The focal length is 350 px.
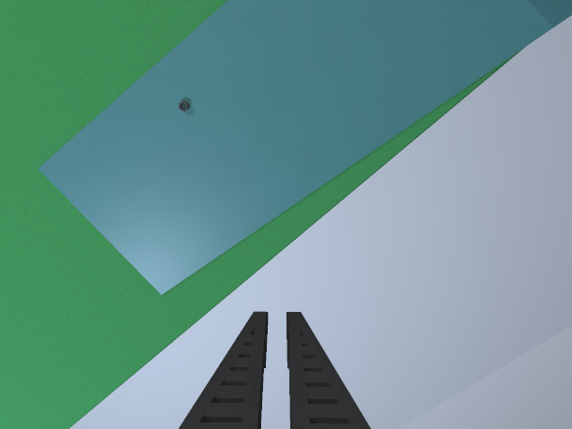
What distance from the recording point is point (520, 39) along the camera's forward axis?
0.353 metres

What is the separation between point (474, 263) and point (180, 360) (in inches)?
51.99

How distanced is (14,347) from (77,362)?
0.090 meters

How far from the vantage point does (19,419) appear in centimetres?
54.8

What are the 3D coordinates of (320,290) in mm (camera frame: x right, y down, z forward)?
(141, 315, 1430)

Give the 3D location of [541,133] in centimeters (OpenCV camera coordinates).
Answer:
(88.0, -27.9, 120.3)

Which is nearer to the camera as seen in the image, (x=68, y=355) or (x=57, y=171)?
(x=57, y=171)

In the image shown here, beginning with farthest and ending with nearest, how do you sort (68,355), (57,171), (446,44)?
(68,355)
(57,171)
(446,44)

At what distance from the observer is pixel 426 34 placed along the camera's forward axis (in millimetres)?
351

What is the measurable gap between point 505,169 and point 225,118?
1.215 meters

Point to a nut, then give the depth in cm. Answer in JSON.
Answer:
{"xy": [181, 108], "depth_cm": 37.4}

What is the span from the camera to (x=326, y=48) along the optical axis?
14.02 inches

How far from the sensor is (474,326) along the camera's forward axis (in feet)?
4.873

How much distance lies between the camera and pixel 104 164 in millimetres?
400

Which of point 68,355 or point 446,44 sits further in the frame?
point 68,355

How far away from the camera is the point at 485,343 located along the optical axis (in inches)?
59.67

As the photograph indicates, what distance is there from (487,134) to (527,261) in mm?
555

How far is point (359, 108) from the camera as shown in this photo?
377mm
